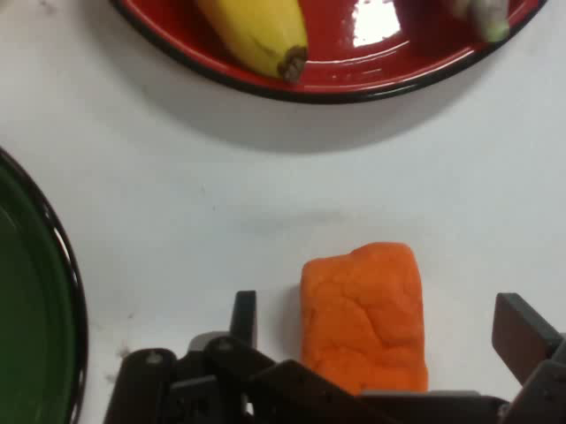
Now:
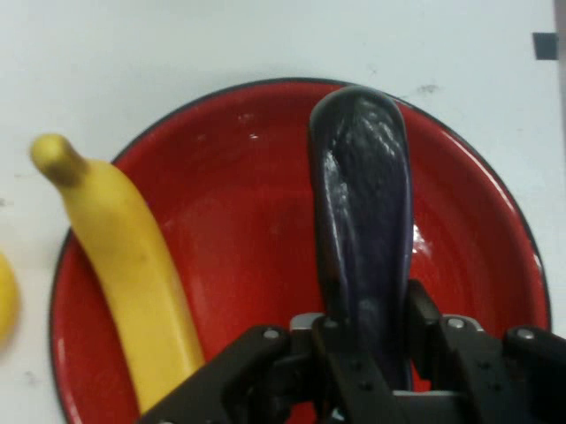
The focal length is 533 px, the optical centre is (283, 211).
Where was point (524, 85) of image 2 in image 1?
out of view
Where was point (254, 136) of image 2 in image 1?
out of view
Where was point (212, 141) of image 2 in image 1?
out of view
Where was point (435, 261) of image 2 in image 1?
out of view
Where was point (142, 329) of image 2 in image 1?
out of view
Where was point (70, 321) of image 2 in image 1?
out of view
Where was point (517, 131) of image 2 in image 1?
out of view
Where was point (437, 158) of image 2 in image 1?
out of view
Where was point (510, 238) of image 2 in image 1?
out of view
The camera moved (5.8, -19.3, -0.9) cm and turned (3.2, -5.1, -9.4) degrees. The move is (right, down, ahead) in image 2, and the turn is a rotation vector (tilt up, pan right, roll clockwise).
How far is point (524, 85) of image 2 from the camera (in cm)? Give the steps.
Same point in image 1: out of view, so can't triangulate
Depth by eye ≈ 31.1 cm
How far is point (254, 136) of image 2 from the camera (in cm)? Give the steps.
Same point in image 1: out of view, so can't triangulate
Depth by eye ≈ 29.8 cm
